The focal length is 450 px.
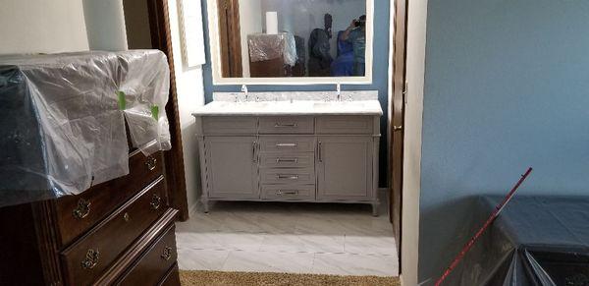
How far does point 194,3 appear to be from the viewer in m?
3.58

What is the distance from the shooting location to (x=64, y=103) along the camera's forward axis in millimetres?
1132

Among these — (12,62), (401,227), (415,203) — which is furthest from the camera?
(401,227)

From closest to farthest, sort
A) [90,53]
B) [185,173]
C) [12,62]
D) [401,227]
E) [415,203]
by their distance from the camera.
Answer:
[12,62] → [90,53] → [415,203] → [401,227] → [185,173]

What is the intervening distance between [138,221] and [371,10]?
8.84 ft

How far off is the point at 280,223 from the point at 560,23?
2.36 meters

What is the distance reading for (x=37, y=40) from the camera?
1.77 m

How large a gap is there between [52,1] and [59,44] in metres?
0.17

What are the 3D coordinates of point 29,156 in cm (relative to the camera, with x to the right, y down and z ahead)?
(-59, 3, 102)

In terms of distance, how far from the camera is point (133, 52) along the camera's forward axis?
151cm

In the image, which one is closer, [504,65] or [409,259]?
[504,65]

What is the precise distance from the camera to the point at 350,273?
2650 mm

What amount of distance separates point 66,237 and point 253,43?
286 centimetres

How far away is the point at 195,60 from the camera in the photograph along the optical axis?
11.7 ft

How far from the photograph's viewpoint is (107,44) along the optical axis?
65.7 inches

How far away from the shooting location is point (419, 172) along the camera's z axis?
1637 millimetres

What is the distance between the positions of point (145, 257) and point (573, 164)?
153 cm

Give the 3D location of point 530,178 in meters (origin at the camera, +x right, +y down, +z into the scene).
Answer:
(0.82, 0.12, 1.58)

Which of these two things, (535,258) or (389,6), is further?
(389,6)

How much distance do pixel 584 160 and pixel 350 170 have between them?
1951mm

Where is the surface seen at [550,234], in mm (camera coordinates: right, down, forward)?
(722, 258, 1280)

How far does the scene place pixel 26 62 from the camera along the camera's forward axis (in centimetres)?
112

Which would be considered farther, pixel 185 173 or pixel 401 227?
pixel 185 173
